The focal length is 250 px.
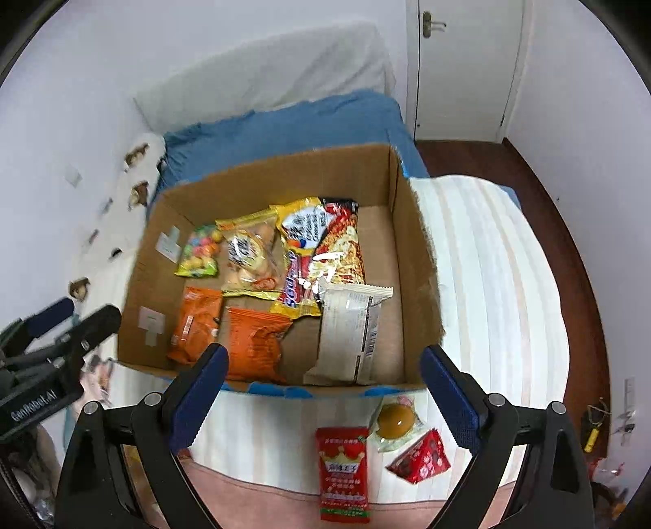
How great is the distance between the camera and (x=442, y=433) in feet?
0.671

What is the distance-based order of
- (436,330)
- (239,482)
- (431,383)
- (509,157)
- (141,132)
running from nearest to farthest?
(431,383) → (436,330) → (239,482) → (141,132) → (509,157)

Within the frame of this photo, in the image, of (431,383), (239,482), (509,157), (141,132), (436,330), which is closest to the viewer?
(431,383)

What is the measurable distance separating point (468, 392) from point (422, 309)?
0.137m

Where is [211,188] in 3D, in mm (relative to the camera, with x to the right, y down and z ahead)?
(-149, -117, 300)

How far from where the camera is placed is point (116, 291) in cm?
34.9

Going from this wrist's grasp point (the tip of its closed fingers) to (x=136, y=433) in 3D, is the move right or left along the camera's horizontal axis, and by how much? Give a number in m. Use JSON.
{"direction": "left", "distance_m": 0.055}

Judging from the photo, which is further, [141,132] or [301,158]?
[141,132]

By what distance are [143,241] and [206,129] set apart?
1.257 meters

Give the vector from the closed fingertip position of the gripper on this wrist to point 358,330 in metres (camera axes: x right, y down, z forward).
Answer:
(0.031, 0.013, 0.097)

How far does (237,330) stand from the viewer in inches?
10.04

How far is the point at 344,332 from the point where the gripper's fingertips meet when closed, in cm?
10.2

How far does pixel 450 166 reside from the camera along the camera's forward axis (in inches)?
53.97

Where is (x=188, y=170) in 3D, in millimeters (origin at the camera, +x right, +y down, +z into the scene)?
(-657, -516, 1027)

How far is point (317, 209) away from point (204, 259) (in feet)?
0.568

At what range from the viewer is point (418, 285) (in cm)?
21.5

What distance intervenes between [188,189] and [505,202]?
1.573ft

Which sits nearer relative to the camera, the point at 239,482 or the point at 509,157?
the point at 239,482

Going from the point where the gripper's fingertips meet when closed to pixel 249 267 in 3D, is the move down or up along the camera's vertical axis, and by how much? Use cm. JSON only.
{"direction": "up", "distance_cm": 4.6}

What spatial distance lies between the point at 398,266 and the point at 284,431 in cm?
23.4

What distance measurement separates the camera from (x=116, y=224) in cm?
81.8

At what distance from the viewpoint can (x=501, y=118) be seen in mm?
1226

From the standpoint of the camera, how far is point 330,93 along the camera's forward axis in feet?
3.742

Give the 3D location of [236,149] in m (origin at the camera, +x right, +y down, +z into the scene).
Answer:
(-0.404, -0.590, 1.023)

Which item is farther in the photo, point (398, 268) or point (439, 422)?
point (398, 268)

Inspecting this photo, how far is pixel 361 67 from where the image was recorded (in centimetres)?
99.3

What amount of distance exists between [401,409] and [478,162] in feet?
5.796
